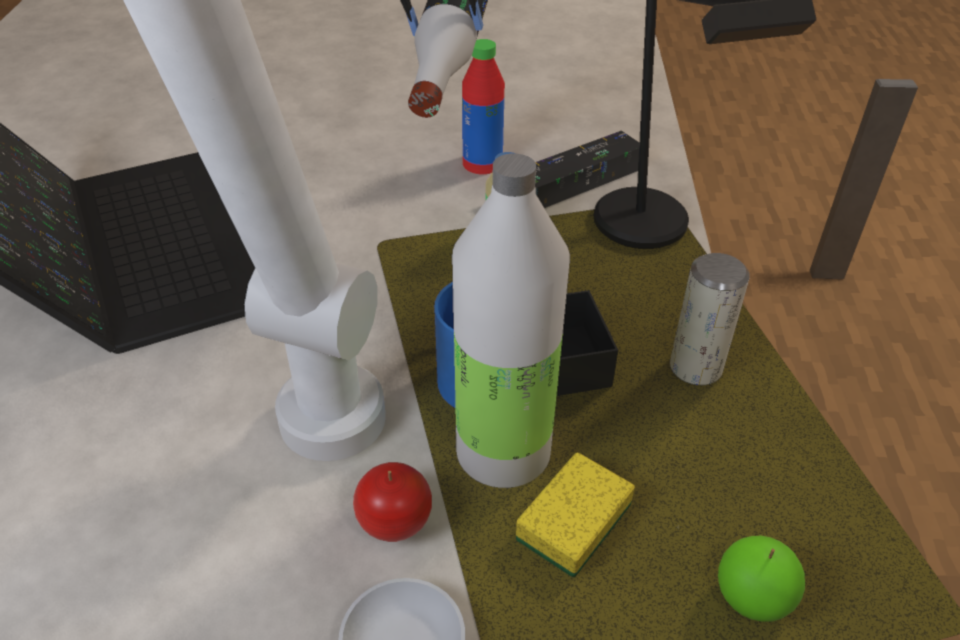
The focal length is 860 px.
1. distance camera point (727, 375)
Around 87cm.
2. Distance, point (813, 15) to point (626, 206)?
It's about 37cm.
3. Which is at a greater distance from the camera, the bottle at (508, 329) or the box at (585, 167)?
Probably the box.
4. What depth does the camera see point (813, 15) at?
Around 72cm.
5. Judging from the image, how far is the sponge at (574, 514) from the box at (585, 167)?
About 52cm apart.
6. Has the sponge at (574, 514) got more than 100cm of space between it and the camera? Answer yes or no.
no
